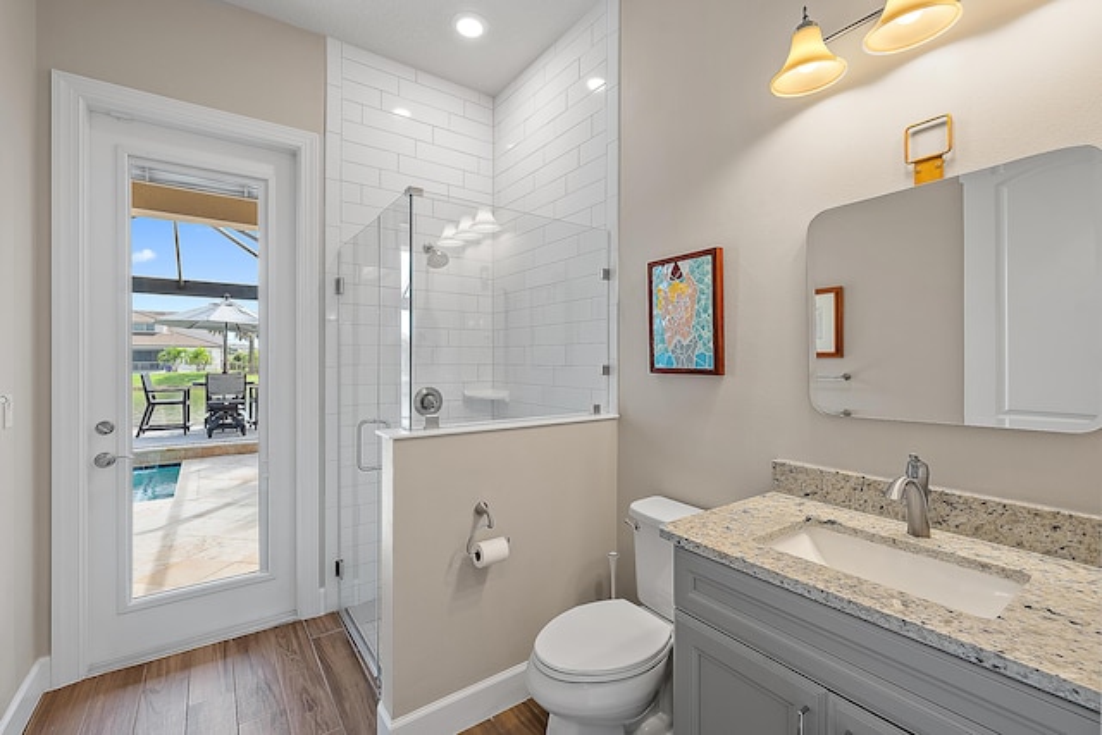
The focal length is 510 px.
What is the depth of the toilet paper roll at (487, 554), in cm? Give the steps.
Endpoints: (470, 557), (510, 547)
True size ≈ 14.6 cm
Size in pixels = sqrt((510 - 470)^2 + (557 - 547)^2) = 41 px
Depth = focal length * true size / size in pixels = 510 * 14.6 / 41 = 181.6 cm
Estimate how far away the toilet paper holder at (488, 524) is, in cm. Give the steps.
Endpoints: (477, 501), (477, 555)
True size ≈ 19.6 cm
Size in pixels = 555 - 501 = 54 px
Depth = focal length * true size / size in pixels = 510 * 19.6 / 54 = 185.1 cm
